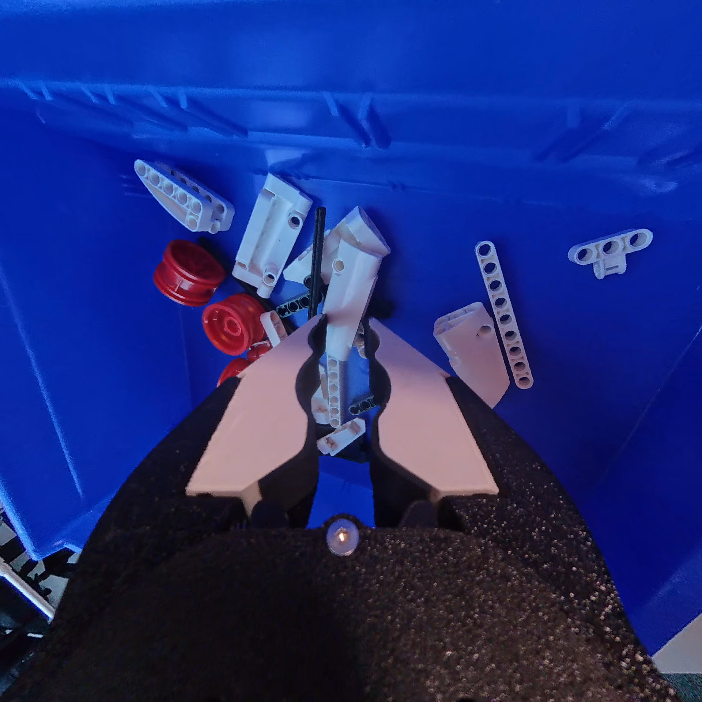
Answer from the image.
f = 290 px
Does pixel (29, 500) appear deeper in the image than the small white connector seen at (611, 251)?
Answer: Yes
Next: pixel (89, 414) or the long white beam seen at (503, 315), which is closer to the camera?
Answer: long white beam seen at (503, 315)
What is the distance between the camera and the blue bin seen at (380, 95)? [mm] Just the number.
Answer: 54
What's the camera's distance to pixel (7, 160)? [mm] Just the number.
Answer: 107
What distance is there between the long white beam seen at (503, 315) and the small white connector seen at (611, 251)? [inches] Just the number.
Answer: 1.7
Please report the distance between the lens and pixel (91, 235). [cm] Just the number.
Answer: 13.8
